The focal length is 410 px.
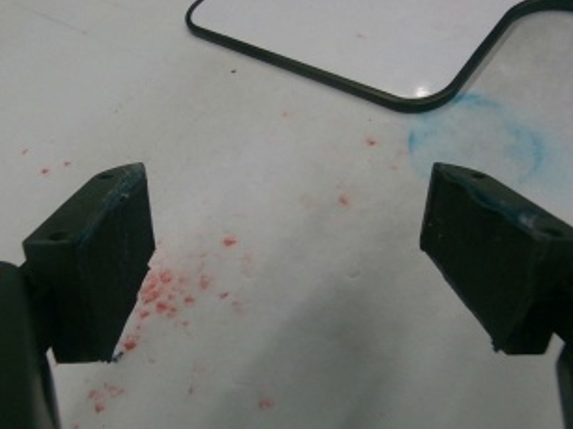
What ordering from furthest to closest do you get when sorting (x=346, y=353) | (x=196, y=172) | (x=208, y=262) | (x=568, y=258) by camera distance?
(x=196, y=172), (x=208, y=262), (x=346, y=353), (x=568, y=258)

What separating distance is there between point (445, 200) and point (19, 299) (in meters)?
0.091

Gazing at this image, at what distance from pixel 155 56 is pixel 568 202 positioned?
0.205 m

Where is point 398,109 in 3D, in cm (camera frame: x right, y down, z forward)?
(4.6, -4.3, 16.8)

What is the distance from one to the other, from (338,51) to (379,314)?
122mm

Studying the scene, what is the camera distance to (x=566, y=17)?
0.577 ft

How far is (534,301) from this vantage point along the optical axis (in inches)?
2.99

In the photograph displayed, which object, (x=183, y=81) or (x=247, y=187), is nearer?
(x=247, y=187)

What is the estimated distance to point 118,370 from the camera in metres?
0.136

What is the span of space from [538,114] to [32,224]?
21.5 centimetres

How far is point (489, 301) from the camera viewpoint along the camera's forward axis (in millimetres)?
85

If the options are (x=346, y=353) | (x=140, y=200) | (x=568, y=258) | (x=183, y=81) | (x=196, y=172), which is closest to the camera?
(x=568, y=258)

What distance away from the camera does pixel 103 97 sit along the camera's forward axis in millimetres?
215

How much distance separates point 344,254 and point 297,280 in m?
0.019

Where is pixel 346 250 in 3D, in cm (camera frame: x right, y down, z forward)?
(2.1, 1.3, 14.2)

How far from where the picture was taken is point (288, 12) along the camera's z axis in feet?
0.696

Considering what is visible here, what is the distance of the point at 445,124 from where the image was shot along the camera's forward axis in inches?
6.34

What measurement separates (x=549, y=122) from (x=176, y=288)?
0.150 meters

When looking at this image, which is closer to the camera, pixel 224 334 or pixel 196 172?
pixel 224 334

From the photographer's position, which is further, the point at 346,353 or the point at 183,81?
the point at 183,81

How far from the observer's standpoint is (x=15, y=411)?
4.8 cm

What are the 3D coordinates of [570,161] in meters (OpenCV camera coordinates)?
(0.097, -0.018, 0.143)

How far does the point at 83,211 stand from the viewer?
0.082 metres
